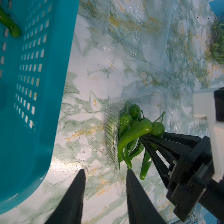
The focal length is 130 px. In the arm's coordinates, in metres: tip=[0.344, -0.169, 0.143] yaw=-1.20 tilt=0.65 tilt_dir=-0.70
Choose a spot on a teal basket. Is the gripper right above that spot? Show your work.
Teal basket: at (34, 116)
Spot straight below the gripper: (57, 127)
Error right in the image ≈ -0.038 m
Error up in the image ≈ 0.042 m
Image right, in the arm's axes = (cos(yaw), sin(yaw)) = (cos(-1.20), sin(-1.20)) = (0.362, -0.932)
Image up, in the arm's axes = (-sin(yaw), cos(yaw)) = (0.932, 0.362)
Move = error right × image right + error up × image up = -0.038 × (0.362, -0.932) + 0.042 × (0.932, 0.362) = (0.025, 0.051) m
Target = tip + move = (0.344, -0.169) + (0.025, 0.051) = (0.369, -0.118) m
Distance to move = √(0.025² + 0.051²) = 0.057 m
Lined up (within 0.02 m)? 0.057 ≥ 0.02, so no
